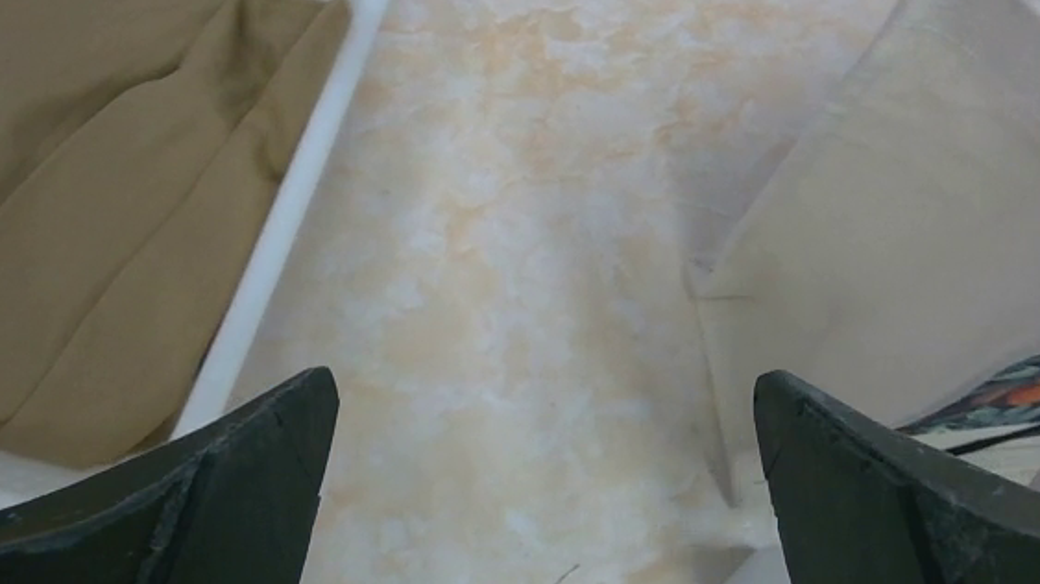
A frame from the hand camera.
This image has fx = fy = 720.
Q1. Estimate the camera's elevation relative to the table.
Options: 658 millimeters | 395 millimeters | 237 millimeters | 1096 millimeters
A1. 395 millimeters

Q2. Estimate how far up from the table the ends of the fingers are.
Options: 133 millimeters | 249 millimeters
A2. 249 millimeters

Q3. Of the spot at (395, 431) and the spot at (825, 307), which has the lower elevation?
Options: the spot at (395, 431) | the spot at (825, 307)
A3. the spot at (395, 431)

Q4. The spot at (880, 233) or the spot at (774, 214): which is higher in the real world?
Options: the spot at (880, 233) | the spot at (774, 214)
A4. the spot at (880, 233)

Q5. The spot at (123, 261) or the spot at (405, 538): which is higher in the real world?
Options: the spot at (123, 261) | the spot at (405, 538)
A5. the spot at (123, 261)

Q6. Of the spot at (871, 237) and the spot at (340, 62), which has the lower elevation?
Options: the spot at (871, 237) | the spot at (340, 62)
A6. the spot at (340, 62)

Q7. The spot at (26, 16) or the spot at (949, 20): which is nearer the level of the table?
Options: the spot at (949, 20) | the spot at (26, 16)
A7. the spot at (26, 16)

